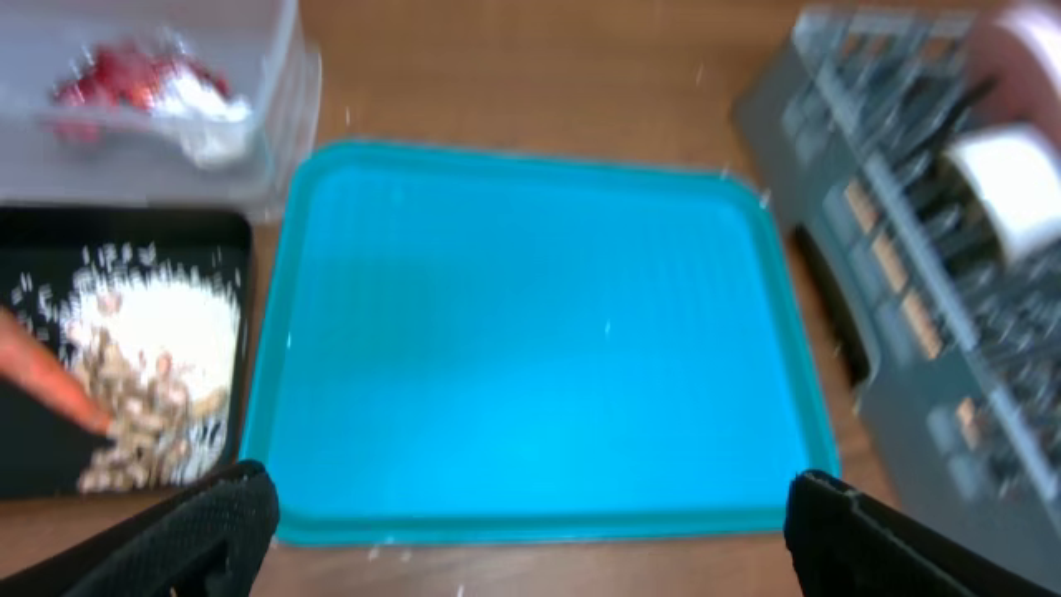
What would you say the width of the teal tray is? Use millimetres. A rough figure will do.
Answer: 408 mm.
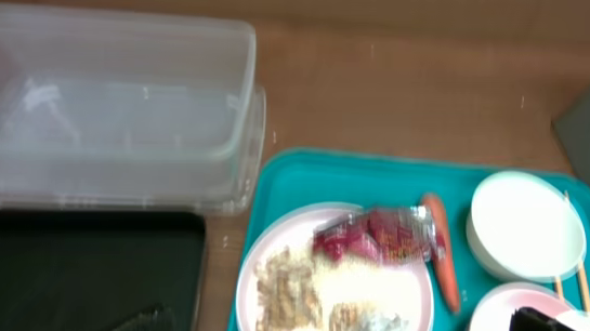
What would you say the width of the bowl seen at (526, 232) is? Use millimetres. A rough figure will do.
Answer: 123 mm.
